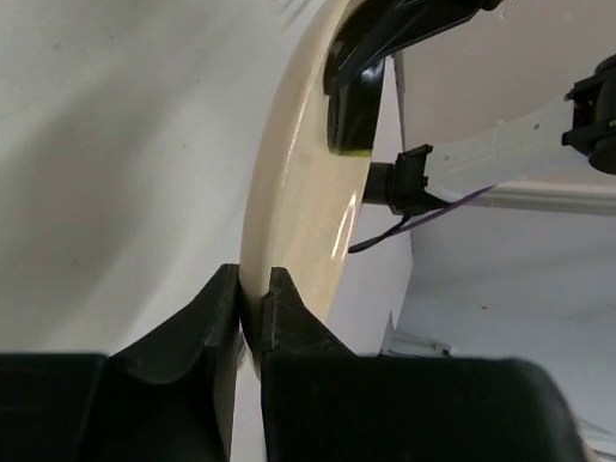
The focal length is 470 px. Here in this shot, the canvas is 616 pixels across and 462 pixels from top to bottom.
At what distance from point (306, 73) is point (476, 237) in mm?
1128

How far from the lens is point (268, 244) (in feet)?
0.388

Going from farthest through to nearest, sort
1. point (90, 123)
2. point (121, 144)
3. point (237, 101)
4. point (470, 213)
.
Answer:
point (470, 213) > point (237, 101) > point (121, 144) > point (90, 123)

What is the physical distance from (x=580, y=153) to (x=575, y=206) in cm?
55.7

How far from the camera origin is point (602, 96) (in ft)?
1.369

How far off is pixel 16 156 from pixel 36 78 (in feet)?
0.140

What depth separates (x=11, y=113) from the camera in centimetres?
22.2

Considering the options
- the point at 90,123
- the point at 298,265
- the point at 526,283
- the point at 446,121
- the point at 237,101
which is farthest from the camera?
the point at 526,283

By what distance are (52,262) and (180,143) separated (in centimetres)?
13.3

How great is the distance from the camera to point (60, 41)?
0.243m

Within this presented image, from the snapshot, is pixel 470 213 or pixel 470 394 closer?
pixel 470 394

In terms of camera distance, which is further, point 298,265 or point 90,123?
point 90,123

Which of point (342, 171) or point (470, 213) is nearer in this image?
point (342, 171)

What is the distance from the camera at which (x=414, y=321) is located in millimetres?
1669

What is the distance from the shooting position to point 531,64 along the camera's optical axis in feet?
2.646

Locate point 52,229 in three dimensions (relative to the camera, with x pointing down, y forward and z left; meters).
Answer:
(-0.001, 0.251, 0.143)

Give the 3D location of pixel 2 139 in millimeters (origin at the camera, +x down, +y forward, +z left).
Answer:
(-45, 220, 152)

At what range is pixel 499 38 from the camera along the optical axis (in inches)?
31.48

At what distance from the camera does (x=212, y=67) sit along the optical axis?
37.3 centimetres

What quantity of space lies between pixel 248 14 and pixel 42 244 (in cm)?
27.9

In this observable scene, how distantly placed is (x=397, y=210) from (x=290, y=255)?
0.491m

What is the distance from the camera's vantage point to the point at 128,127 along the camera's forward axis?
29.7 cm

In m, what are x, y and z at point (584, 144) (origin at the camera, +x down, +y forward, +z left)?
(-0.076, 0.423, -0.240)
